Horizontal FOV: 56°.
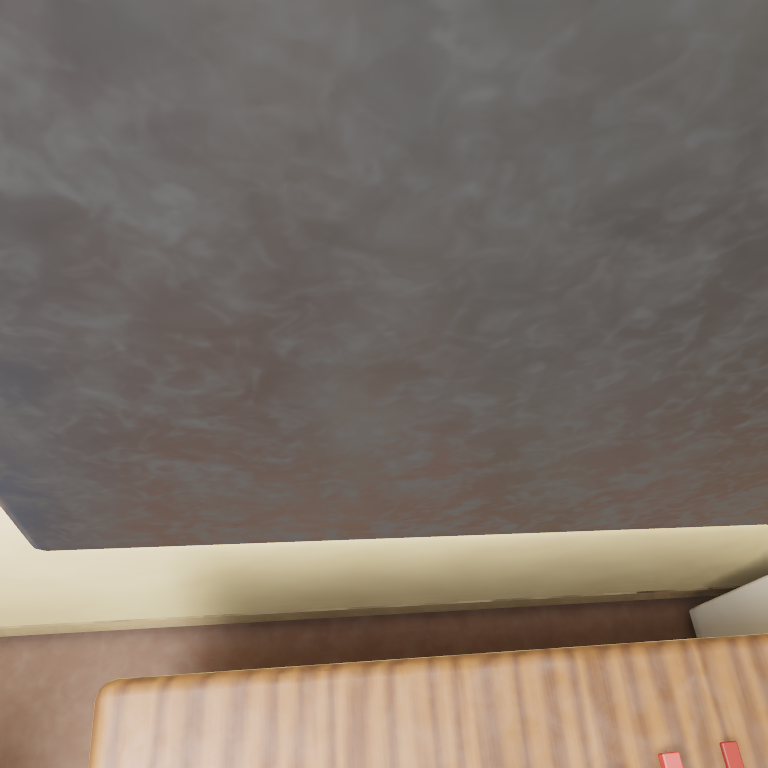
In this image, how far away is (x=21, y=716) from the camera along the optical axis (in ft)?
5.737

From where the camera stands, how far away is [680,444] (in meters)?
0.728

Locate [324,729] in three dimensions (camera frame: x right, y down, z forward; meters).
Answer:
(-0.088, 0.514, 1.076)

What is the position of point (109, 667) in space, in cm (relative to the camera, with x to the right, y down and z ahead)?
(-69.6, 71.9, 183.4)

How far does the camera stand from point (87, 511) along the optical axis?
73.7 cm

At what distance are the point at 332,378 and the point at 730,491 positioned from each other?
574mm

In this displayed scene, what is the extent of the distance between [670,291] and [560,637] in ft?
5.882

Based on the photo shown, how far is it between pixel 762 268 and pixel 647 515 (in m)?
0.517

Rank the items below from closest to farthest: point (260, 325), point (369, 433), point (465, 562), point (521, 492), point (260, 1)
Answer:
point (260, 1), point (260, 325), point (369, 433), point (521, 492), point (465, 562)

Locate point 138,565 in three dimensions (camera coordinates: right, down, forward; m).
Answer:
(-0.487, 0.360, 1.436)

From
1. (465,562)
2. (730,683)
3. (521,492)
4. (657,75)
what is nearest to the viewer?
(657,75)

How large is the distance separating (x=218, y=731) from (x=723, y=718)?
0.808 m

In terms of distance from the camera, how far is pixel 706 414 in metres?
0.670

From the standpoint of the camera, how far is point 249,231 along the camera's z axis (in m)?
0.401

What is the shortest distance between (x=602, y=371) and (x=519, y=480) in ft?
0.745

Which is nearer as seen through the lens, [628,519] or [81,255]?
[81,255]

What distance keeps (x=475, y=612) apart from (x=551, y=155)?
1867 mm

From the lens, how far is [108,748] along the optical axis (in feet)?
3.337

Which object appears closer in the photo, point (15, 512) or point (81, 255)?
point (81, 255)

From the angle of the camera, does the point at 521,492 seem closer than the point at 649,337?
No

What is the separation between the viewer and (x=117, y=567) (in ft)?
4.707

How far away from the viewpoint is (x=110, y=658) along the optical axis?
1.845 meters

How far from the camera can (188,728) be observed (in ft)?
3.432
